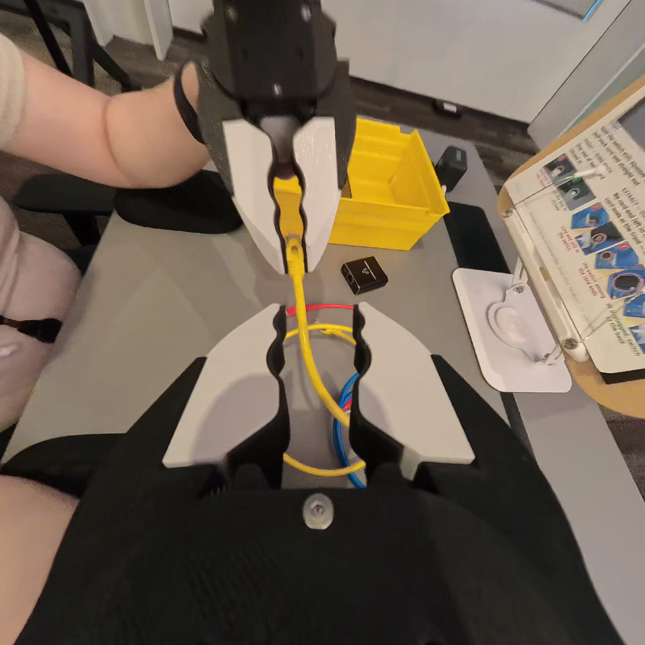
sensor-to-switch @ (364, 275) distance: 419 millimeters
how much farther the spot at pixel (29, 149) is than the spot at pixel (393, 329): 197 millimeters
the spot at pixel (12, 316) range from camera: 319 millimeters
the spot at pixel (574, 313) z distance from camera: 291 millimeters
the switch @ (364, 275)–the spot at pixel (448, 25) distance: 2972 millimeters
